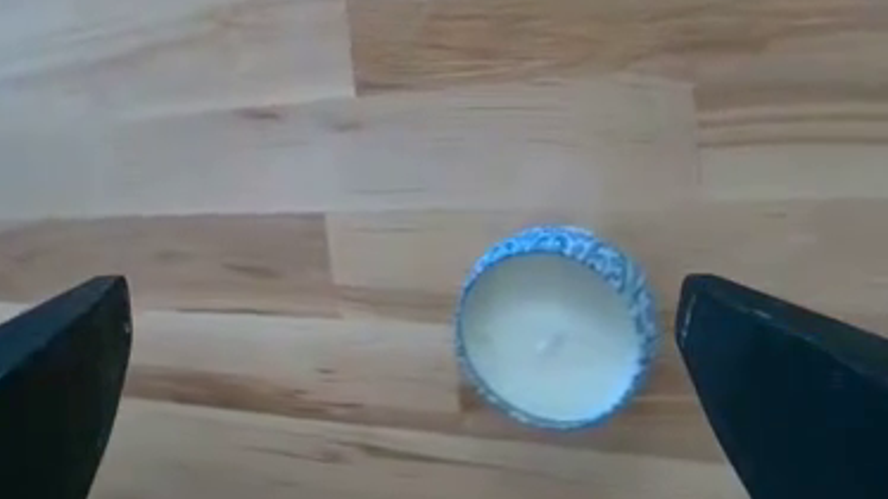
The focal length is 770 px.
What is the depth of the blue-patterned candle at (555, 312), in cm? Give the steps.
Actual span ≈ 6.4 cm
Edges: (555, 226), (555, 428)
Span in the image = 428 − 226 = 202 px
Depth = focal length × actual span / span in the image = 770 × 6.4 / 202 = 24.4 cm
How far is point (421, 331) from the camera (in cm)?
29.7
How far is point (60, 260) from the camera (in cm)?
38.0
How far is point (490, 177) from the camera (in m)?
0.276
